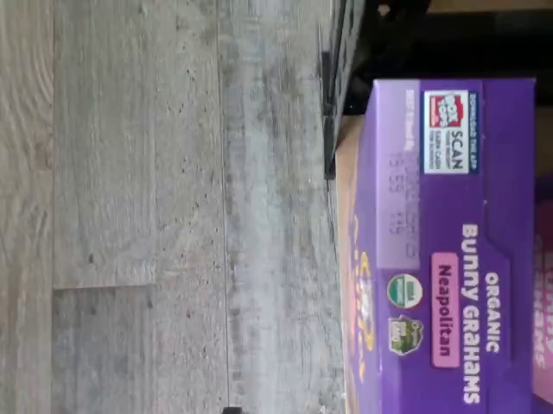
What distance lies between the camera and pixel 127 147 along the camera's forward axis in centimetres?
44.1

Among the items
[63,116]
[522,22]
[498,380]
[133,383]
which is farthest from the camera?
[63,116]

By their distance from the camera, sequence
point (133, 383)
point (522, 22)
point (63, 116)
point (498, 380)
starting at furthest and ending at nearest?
point (63, 116) → point (133, 383) → point (522, 22) → point (498, 380)

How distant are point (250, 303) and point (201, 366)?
6.3 centimetres

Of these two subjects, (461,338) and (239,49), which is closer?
(461,338)

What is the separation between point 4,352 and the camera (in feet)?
1.393

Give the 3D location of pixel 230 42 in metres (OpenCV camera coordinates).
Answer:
(-0.046, -0.149, 0.449)

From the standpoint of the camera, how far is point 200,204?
43.4cm

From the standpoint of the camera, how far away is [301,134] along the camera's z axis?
1.438ft

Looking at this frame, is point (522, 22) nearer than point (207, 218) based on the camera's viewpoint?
Yes

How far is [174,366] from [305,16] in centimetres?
31.2

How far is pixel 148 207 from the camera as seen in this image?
0.435 m

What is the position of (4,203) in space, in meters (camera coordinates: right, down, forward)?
(-0.234, -0.011, 0.440)

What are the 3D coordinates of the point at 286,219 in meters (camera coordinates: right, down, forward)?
(0.002, 0.003, 0.430)

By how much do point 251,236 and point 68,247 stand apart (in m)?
0.152

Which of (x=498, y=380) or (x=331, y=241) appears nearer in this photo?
(x=498, y=380)

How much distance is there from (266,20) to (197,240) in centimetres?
19.8

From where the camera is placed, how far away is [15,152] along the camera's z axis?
0.445m

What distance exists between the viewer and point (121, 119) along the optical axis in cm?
44.4

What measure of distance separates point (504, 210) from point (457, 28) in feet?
0.596

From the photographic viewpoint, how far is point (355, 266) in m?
0.214

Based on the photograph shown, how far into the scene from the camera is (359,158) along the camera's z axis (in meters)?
0.213
